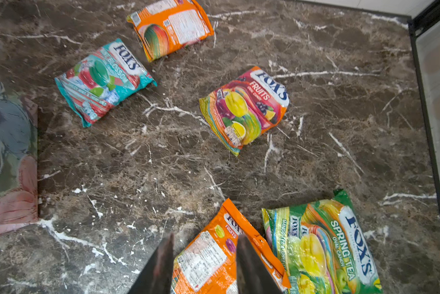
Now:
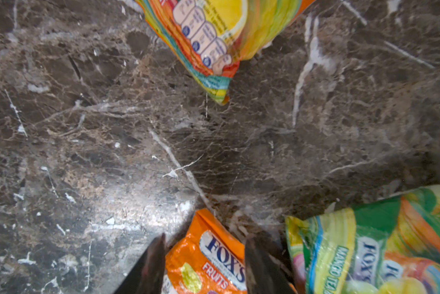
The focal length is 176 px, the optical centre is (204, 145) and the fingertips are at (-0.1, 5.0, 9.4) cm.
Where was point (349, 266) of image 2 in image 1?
[288, 228]
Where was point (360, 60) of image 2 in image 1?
[289, 150]
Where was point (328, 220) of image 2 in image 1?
[278, 209]
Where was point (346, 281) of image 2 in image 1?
[287, 236]
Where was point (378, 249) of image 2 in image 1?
[298, 220]
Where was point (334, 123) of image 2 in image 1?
[281, 173]
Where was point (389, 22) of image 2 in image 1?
[297, 138]
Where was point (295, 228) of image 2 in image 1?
[265, 212]
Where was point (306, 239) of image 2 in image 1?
[270, 217]
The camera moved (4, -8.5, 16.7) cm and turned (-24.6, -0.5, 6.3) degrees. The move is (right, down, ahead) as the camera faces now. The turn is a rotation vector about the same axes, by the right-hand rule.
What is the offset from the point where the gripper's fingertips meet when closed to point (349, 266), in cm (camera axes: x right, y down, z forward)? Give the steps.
In image 1: (288, 228)
Lens distortion: small
Without the rotation = (288, 228) rotated by (24.6, 0.5, -6.3) degrees = (286, 139)
Disparity in y = 139 - 266 = -127 px
Pixels from centre = 139 - 145 = -6 px
Depth = (focal length * move down - pixels from centre * move ahead) / disparity = (176 * (-8.5) - (-6) * 16.7) / (-127) = (-1496 - (-100.2)) / (-127) = -1395.8 / (-127) = 11.0 cm
Right of the camera ≈ 9.1 cm
Down from the camera ≈ 7.1 cm
From the fingertips = (right, down, depth) - fingertips = (9.1, 7.1, 11.0) - (-0.1, 5.0, 9.4) = (9.2, 2.1, 1.6) cm
Is that point where the fingertips would close? no
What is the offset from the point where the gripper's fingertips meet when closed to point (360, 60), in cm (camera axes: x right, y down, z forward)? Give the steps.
In image 1: (289, 150)
Lens distortion: small
Without the rotation = (289, 150) rotated by (24.6, 0.5, -6.3) degrees = (295, 59)
Disparity in x = 295 - 360 = -65 px
Pixels from centre = 295 - 204 = 91 px
Depth = (focal length * move right - pixels from centre * move ahead) / disparity = (176 * 4 - 91 * 16.7) / (-65) = (704 - 1519.7) / (-65) = -815.7 / (-65) = 12.5 cm
Right of the camera ≈ 11.1 cm
Down from the camera ≈ -5.7 cm
From the fingertips = (right, down, depth) - fingertips = (11.1, -5.7, 12.5) - (-0.1, 5.0, 9.4) = (11.2, -10.7, 3.1) cm
Is that point where the fingertips would close? no
